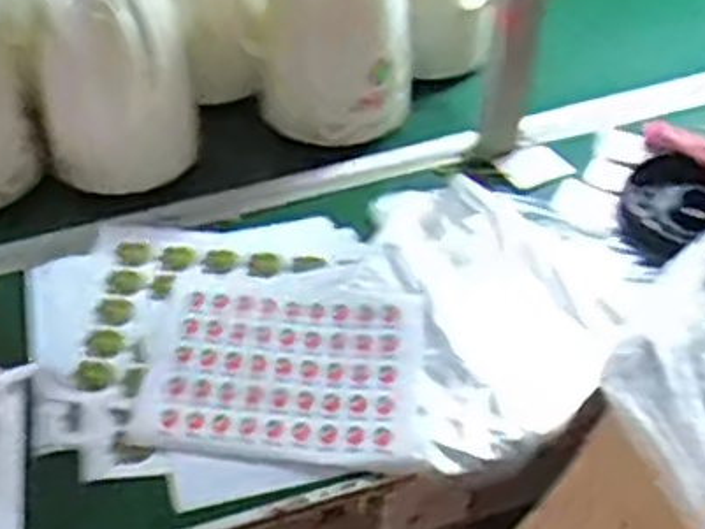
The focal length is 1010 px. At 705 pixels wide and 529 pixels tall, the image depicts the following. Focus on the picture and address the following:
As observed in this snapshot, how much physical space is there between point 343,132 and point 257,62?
0.121 m

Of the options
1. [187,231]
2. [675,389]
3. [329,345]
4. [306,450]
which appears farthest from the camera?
[187,231]

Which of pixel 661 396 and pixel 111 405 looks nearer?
pixel 661 396

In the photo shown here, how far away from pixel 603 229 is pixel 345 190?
258 millimetres

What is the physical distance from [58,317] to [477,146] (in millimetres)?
484

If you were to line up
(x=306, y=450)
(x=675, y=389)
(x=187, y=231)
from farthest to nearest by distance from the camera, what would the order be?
1. (x=187, y=231)
2. (x=306, y=450)
3. (x=675, y=389)

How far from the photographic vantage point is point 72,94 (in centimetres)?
98.6

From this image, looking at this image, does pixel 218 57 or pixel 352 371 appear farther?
pixel 218 57

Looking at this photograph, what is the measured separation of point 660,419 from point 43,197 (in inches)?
27.79

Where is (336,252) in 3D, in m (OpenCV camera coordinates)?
(-0.017, -0.012, 1.000)

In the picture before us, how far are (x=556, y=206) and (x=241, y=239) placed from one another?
1.050 feet

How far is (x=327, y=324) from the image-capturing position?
0.925 metres

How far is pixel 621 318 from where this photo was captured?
90.4 centimetres

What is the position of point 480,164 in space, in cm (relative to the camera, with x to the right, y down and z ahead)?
(13.6, -10.8, 110.9)

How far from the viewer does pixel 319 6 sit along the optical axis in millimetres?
1054

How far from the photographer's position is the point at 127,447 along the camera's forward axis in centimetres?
82.5

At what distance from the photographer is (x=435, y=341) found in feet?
2.990

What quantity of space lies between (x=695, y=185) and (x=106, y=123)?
0.598 meters

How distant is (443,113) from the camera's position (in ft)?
3.802

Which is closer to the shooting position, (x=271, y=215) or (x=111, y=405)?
(x=111, y=405)

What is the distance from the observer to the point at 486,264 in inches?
38.74

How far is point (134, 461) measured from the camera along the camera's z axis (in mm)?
819

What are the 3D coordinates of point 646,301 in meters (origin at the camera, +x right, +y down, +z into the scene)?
(0.243, 0.031, 0.877)
